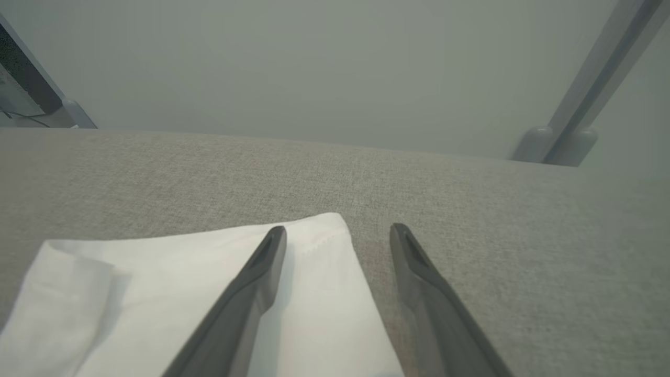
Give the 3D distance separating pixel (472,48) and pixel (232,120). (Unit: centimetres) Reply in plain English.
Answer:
Around 38.5 cm, point to point.
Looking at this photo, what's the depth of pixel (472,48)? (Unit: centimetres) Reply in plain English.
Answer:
Around 31.5 cm.
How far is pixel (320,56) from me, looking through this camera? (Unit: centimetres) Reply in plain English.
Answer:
36.1 cm.
